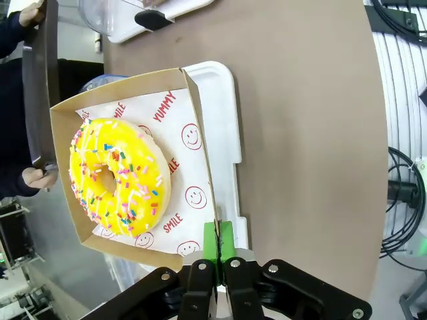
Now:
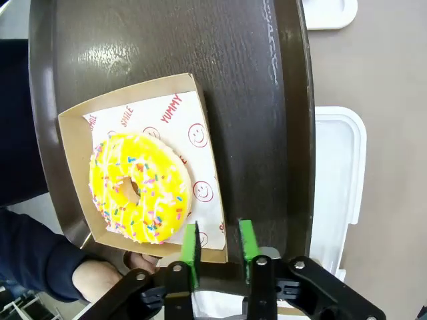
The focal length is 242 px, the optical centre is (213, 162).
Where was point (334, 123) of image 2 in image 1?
[208, 75]
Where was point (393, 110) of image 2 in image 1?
[264, 55]
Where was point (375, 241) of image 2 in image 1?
[274, 187]
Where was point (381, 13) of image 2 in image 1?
out of view
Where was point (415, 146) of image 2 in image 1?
[295, 83]
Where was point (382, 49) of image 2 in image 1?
[249, 10]
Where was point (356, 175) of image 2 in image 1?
[229, 115]
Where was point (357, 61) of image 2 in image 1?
[228, 25]
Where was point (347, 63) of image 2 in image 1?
[219, 29]
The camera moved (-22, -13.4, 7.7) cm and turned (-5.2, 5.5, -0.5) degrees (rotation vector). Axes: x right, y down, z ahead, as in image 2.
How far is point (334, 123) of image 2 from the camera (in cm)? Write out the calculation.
Match in image 1: (208, 75)
Lens distortion: too large to triangulate
Depth by eye ≈ 31.5 cm
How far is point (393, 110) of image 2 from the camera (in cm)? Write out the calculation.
Match in image 1: (264, 55)
Lens distortion: too large to triangulate
Depth by eye ≈ 28.7 cm
